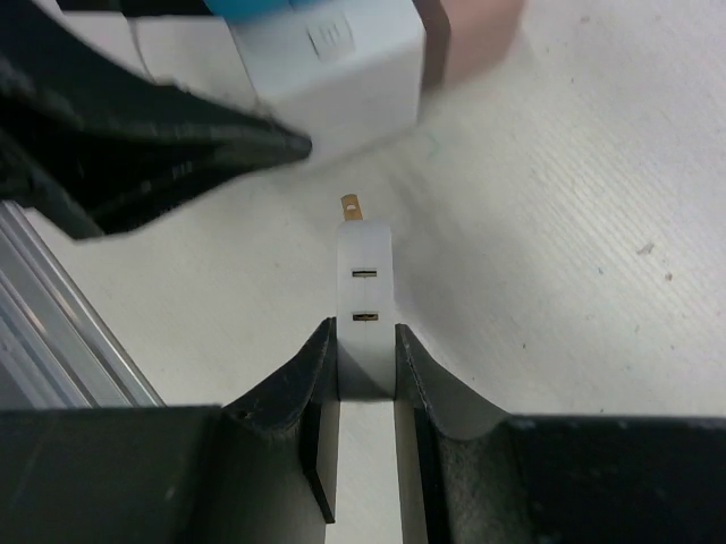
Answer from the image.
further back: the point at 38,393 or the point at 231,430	point at 38,393
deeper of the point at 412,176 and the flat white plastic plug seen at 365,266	point at 412,176
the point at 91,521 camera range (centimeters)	3
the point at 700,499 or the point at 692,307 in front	point at 700,499
